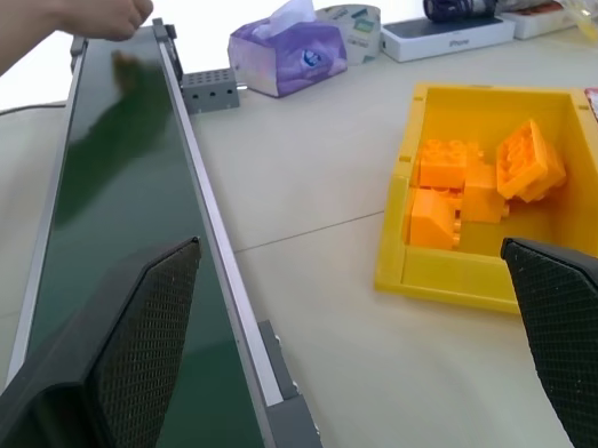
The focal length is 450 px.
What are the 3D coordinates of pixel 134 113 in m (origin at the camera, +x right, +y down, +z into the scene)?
(-0.133, -0.090, 0.366)

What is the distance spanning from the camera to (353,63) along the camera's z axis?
0.606 meters

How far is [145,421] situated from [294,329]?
19.8cm

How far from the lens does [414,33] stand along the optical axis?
0.604 m

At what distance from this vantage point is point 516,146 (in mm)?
304

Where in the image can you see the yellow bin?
(495,280)

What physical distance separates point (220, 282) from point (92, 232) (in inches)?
3.46

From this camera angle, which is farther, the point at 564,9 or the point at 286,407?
the point at 564,9

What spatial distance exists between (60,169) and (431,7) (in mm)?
556

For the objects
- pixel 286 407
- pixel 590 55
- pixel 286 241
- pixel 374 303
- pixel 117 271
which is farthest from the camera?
pixel 590 55

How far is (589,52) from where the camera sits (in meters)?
0.569

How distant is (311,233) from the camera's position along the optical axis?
0.336 metres

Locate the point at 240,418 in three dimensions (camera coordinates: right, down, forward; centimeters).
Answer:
(-1.9, 6.4, 15.1)

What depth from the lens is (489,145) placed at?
34.2 centimetres

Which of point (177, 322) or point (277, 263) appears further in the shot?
point (277, 263)

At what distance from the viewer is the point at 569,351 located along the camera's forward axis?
0.077 metres

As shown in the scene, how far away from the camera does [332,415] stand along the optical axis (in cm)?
22.1

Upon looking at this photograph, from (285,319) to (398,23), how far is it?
0.535 metres
